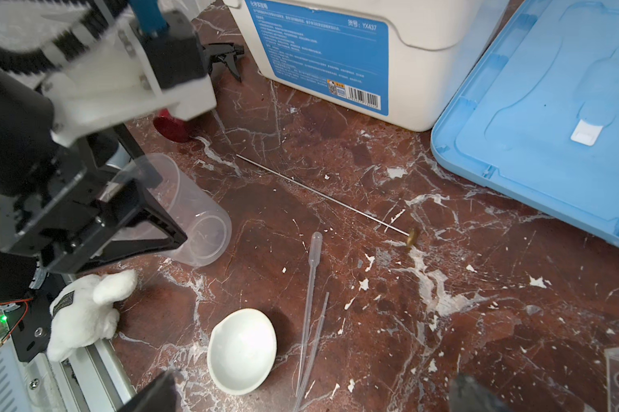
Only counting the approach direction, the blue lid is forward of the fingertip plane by 22.5cm.
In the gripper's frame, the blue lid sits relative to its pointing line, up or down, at 5.3cm up.
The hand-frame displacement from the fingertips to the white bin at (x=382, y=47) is 7.1cm to the right, 11.4cm up and 23.2cm forward.
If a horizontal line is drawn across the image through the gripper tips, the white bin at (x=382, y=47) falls above it.
